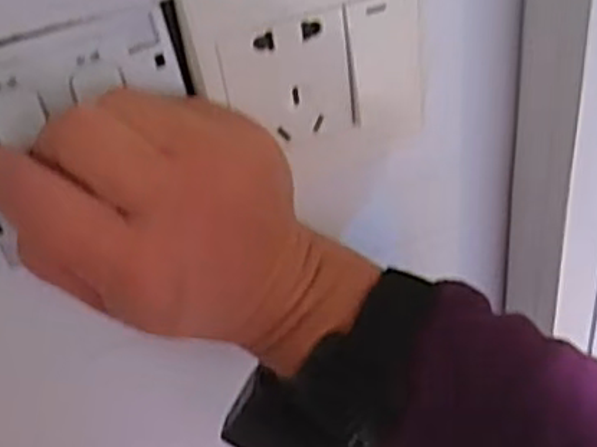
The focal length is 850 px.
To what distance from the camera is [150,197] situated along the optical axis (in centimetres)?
25.3

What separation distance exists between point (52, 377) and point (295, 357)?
85.7cm

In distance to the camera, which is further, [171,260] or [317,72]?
[317,72]

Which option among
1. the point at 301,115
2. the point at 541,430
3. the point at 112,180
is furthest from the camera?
the point at 301,115

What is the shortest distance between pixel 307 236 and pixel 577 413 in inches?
4.36

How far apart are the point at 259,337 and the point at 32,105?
107 millimetres

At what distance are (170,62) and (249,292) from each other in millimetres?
82

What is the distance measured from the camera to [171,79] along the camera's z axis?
0.288 meters

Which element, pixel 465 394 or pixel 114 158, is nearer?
pixel 114 158

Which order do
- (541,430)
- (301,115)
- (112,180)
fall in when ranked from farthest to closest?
1. (301,115)
2. (541,430)
3. (112,180)

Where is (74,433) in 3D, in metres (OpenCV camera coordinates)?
(-0.293, 0.274, 1.125)

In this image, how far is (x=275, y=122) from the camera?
0.992ft

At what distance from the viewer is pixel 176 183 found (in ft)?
0.837

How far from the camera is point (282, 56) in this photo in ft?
0.950

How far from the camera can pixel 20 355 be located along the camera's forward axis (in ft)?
3.389

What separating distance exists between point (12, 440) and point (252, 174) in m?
0.873

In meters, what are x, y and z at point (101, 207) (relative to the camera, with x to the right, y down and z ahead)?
(-0.058, -0.005, 0.251)

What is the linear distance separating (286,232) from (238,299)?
3.3 centimetres

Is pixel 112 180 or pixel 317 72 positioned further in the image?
pixel 317 72

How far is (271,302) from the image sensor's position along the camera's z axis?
0.292m

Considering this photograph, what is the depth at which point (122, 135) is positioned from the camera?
0.835ft

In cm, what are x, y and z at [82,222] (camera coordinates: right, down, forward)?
(-6.3, -0.1, 25.0)

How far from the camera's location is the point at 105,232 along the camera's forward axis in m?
0.251
